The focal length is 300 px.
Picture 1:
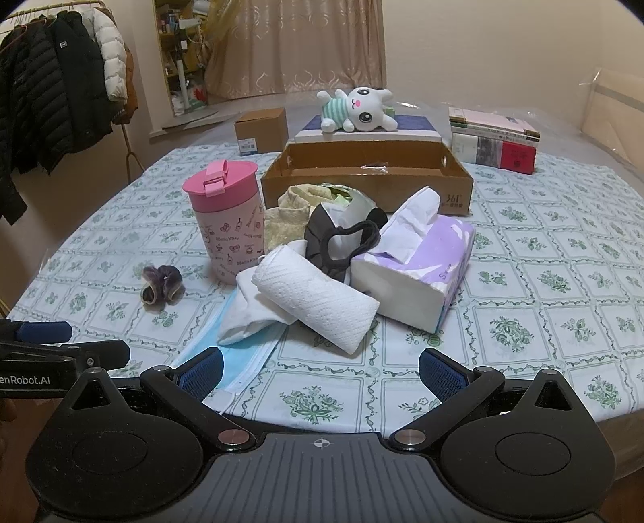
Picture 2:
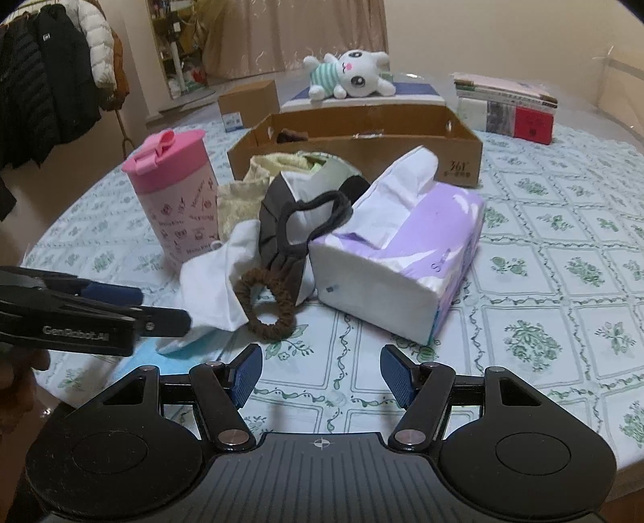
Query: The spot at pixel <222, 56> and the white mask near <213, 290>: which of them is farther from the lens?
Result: The spot at pixel <222, 56>
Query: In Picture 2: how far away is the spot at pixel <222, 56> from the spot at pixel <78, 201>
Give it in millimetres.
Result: Around 1979 millimetres
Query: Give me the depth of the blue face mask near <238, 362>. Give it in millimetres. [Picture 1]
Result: Around 281 millimetres
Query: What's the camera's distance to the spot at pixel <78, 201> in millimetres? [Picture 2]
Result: Around 549 millimetres
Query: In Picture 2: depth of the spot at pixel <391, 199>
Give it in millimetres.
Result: Around 219 millimetres
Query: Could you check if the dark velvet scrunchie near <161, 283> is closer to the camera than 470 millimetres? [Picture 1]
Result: Yes
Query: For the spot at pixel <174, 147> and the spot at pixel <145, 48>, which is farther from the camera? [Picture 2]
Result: The spot at pixel <145, 48>
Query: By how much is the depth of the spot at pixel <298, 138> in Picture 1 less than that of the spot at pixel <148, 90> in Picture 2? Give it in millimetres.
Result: 721 millimetres
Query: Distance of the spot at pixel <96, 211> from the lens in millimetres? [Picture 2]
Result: Around 487 millimetres
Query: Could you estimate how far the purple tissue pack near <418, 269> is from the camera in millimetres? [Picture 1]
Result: Around 261 millimetres
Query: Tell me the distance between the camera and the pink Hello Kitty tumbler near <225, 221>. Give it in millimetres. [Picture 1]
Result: Around 323 millimetres
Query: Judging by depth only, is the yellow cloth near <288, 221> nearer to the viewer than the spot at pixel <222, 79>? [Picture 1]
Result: Yes
